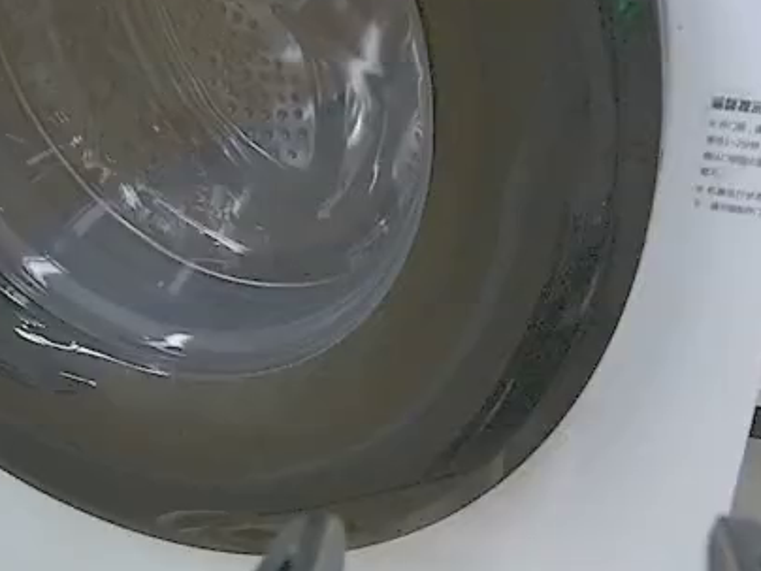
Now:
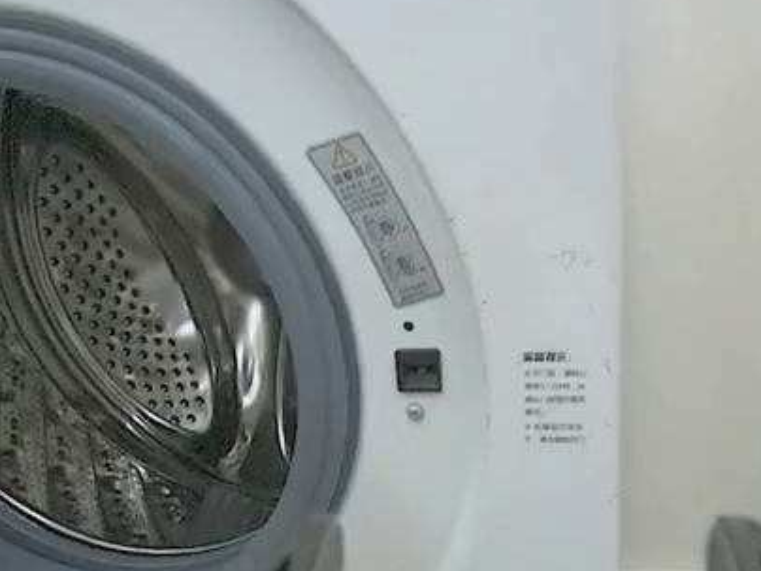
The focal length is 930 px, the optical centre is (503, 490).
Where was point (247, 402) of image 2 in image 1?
[353, 140]
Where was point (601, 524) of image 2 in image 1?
[759, 317]
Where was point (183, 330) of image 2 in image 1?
[289, 53]
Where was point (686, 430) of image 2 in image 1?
out of view
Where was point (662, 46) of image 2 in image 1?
out of view
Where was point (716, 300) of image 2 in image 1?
out of view
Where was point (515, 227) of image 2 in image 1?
out of view
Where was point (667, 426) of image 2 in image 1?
out of view
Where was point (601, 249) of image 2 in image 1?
out of view
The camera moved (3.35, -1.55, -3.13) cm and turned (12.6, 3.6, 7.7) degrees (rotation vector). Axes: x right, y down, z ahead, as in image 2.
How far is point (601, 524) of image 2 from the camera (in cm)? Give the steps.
Same point in image 1: (759, 317)
Lens distortion: small
Without the rotation = (759, 317) rotated by (-12.6, -3.6, -7.7) degrees = (682, 496)
Shift in x = 682 - 601 = 81 px
Pixels from centre = 682 - 503 = 179 px
Depth = (focal length * move right - pixels from centre * move ahead) / shift = (930 * 3.35 - 179 * (-3.13)) / 81 = (3115.5 - (-560.27)) / 81 = 3675.77 / 81 = 45.4 cm
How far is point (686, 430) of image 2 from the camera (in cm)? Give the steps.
Same point in image 1: out of view, so can't triangulate
Depth by eye ≈ 96.8 cm
